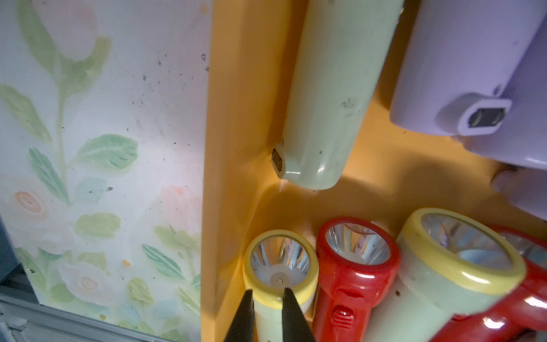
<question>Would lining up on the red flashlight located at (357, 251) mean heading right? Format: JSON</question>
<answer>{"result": true}</answer>
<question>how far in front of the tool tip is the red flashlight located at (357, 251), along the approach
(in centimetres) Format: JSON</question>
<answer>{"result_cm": 2.2}</answer>
